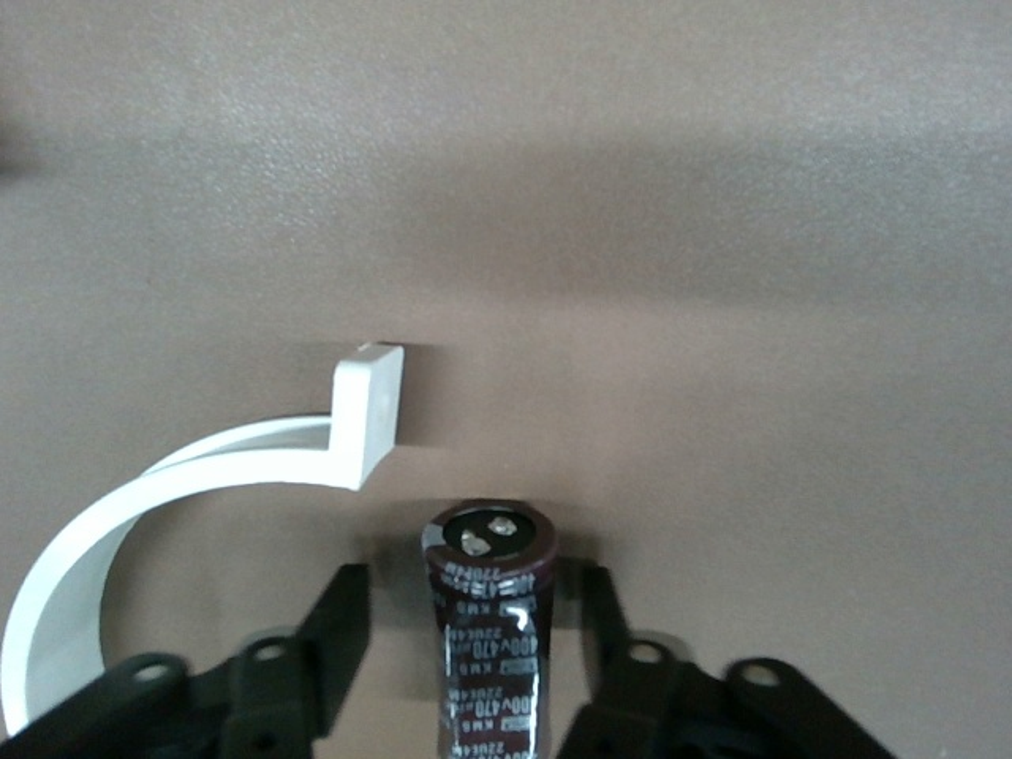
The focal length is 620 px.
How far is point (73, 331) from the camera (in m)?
0.143
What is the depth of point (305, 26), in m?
0.121
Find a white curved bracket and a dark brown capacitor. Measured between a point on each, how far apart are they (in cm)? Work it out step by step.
White curved bracket: at (206, 475), depth ~ 12.5 cm
Dark brown capacitor: at (490, 609), depth ~ 12.7 cm
Difference across the image ~ 6.5 cm
Depth difference = 12.7 - 12.5 = 0.2 cm
Total distance = sqrt(difference across the image**2 + depth difference**2) = sqrt(6.5**2 + 0.2**2) = 6.5 cm
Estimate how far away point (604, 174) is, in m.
0.126
